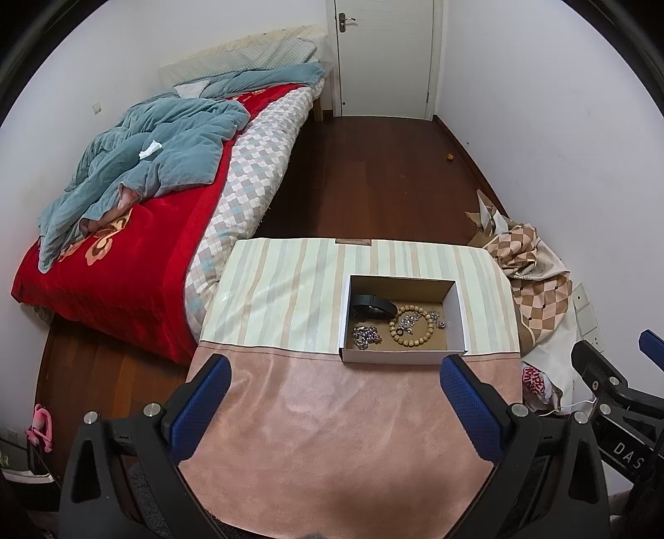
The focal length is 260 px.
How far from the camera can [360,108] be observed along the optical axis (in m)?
1.887

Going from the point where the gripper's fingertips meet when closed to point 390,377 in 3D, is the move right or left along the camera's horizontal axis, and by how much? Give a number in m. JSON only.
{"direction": "right", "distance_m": 0.086}

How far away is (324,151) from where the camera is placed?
1569 mm

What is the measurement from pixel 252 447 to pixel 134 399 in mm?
850

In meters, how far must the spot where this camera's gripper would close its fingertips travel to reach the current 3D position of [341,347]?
0.201

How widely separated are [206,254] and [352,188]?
1023 mm

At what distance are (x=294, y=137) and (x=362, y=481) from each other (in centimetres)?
111.0

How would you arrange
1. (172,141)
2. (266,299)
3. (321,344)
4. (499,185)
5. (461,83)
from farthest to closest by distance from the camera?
(461,83) > (499,185) > (172,141) > (266,299) > (321,344)

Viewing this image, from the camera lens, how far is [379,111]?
1.899 m

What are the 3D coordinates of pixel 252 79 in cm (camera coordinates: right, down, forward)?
(-56.4, -139.6, 127.5)

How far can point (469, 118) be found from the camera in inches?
50.20

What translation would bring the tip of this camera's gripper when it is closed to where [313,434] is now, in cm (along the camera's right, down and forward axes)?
(-2.9, 18.5, 18.9)

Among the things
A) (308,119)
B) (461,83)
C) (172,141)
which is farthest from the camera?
(308,119)

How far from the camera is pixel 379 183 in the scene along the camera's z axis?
1342 millimetres

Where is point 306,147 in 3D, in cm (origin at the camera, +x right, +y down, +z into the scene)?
(-19.9, -95.8, 163.0)

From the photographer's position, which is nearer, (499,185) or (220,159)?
(220,159)

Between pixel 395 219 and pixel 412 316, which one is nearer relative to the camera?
pixel 412 316

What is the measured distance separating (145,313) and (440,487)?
65.5 cm

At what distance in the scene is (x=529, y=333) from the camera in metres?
0.592

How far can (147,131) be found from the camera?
69.7 centimetres

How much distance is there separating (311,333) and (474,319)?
11.36 inches

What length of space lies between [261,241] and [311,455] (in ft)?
1.396

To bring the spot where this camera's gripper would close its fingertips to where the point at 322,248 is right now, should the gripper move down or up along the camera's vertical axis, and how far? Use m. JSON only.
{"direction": "up", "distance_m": 0.102}

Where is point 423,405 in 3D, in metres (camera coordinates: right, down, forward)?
(0.133, 0.184, 0.333)

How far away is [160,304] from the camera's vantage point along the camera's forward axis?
0.430 m

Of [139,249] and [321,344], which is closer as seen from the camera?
[321,344]

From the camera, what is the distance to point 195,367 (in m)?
0.375
